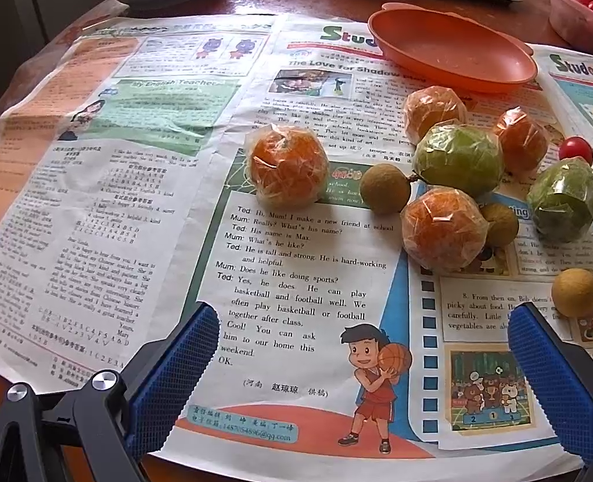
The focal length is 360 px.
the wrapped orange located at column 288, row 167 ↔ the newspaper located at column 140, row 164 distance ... 10.9 cm
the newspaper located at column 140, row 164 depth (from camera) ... 21.4 cm
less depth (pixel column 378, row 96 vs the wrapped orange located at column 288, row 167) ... the wrapped orange located at column 288, row 167
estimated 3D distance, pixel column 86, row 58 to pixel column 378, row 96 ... 32.5 cm
